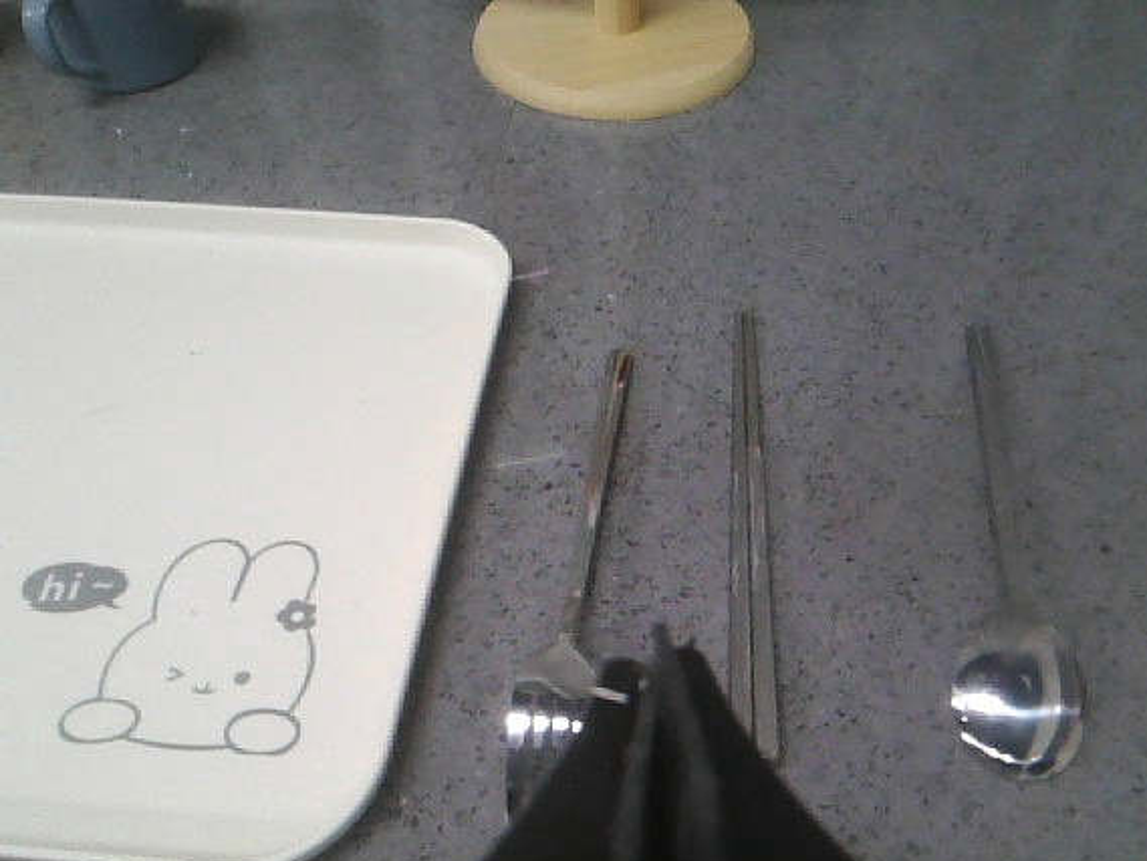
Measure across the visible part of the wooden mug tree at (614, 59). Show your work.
Real span ~ 14.0 cm
Opposite edges: (476, 59), (750, 59)
Span in the image = 750 - 476 = 274 px
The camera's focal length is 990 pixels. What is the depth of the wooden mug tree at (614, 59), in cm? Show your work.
Distance from the camera = focal length * real span / span in the image = 990 * 14.0 / 274 = 50.6 cm
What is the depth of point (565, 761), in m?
0.088
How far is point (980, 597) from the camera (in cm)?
31.0
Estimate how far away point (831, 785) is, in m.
0.271
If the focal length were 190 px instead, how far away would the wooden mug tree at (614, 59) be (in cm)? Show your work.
Distance from the camera = focal length * real span / span in the image = 190 * 14.0 / 274 = 9.7 cm
